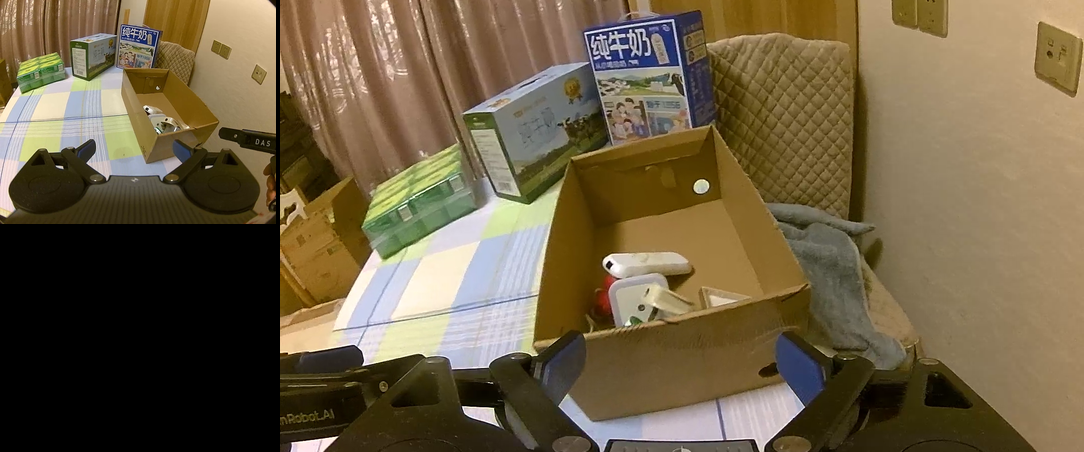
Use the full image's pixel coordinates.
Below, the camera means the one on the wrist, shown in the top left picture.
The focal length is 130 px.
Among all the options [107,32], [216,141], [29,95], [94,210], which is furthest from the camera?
[107,32]

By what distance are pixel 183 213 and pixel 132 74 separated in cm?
51.5

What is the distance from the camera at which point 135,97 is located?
35.8 cm

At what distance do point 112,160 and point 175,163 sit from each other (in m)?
0.183

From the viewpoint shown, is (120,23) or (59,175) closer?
(59,175)

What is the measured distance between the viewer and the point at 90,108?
1.583 ft

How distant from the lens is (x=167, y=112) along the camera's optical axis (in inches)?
20.58

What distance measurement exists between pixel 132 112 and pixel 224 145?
77.2cm

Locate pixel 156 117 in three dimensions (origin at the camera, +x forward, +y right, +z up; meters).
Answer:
(0.405, 0.070, -0.025)

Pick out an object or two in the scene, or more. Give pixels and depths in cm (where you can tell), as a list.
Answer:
- white plug adapter (171,121): 37.1 cm
- open cardboard box (138,96)
- green-and-blue milk carton (93,57): 57.9 cm
- shrink-wrapped green pack (40,72): 48.8 cm
- blue milk carton (138,46): 65.7 cm

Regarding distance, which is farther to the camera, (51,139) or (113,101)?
(113,101)

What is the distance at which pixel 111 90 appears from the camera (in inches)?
23.42

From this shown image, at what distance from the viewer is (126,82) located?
459 millimetres

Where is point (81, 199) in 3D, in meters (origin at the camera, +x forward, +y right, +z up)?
(0.042, -0.023, -0.039)

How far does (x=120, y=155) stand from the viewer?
0.351 metres

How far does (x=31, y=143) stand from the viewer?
1.020 ft

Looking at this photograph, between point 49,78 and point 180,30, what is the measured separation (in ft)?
2.926

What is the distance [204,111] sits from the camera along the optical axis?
37.5cm
